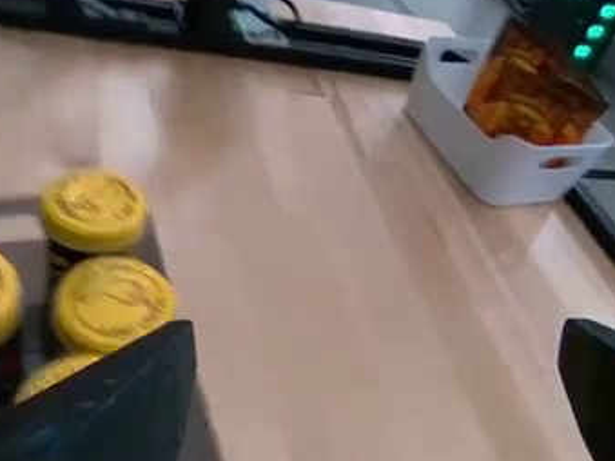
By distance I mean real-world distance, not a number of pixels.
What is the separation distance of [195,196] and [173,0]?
1.004 ft

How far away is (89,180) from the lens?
298 millimetres

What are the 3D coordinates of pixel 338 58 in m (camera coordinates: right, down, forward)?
(0.037, -0.202, 0.702)

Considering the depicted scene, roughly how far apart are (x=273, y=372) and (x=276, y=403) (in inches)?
0.88

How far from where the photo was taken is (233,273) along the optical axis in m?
0.432

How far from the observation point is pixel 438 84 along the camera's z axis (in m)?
0.632

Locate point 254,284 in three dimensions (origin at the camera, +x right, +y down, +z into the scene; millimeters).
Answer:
(-38, 39, 430)

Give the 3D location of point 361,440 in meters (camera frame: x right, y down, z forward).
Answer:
(0.034, 0.131, 0.361)

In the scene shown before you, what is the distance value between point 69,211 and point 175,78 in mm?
348

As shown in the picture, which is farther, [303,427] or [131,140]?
[131,140]

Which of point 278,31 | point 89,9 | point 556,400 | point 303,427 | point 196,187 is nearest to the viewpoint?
point 303,427

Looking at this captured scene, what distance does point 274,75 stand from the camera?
66.1 cm

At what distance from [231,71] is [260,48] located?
0.049 metres

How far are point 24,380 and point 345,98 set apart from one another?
48.8 cm

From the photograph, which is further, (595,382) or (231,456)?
(231,456)

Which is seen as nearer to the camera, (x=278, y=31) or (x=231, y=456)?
(x=231, y=456)

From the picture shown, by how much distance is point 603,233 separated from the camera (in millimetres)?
600

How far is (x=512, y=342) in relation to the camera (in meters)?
0.462

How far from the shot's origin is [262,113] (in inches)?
23.57

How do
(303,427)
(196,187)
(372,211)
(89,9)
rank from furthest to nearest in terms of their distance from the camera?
(89,9)
(372,211)
(196,187)
(303,427)

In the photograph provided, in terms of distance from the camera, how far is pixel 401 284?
1.555 ft

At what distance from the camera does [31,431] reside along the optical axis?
6.5 cm

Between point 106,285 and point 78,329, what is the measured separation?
0.075 ft
